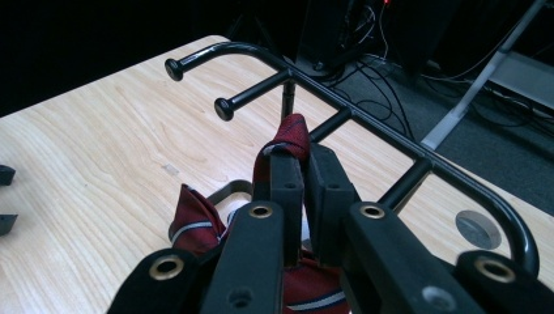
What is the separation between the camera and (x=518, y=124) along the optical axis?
4.961ft

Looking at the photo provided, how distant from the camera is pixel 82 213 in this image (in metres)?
0.301

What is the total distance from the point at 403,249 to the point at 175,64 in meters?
0.151

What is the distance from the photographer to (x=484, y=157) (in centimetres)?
133.0

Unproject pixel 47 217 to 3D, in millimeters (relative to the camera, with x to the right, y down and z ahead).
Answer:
(-240, 64, 295)

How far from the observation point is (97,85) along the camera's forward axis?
44.1cm

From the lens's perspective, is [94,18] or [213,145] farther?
[94,18]

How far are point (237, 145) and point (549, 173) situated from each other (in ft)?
5.252

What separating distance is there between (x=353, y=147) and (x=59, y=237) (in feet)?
1.169

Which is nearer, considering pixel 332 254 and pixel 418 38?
pixel 332 254

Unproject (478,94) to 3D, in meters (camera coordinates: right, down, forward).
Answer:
(1.196, -0.366, 1.666)

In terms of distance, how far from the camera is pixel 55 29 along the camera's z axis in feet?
2.337

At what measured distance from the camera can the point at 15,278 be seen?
25.6cm

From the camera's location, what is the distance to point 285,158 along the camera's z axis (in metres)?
0.096

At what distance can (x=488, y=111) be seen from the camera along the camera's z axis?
1.565 metres

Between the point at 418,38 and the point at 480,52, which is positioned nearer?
the point at 418,38

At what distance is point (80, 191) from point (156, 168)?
83 millimetres
